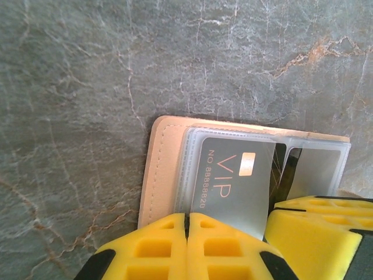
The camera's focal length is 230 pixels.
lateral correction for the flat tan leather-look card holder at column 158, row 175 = Left.
